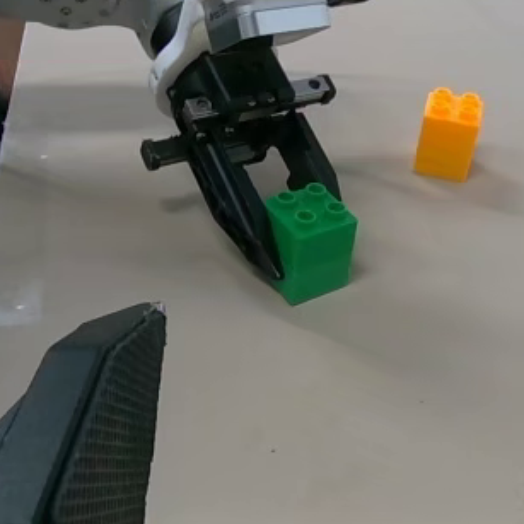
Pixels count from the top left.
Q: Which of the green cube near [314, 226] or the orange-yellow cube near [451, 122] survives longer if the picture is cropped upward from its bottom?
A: the orange-yellow cube
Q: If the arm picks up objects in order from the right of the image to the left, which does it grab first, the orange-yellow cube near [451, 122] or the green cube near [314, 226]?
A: the orange-yellow cube
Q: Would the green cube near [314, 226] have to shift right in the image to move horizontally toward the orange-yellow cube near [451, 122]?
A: yes
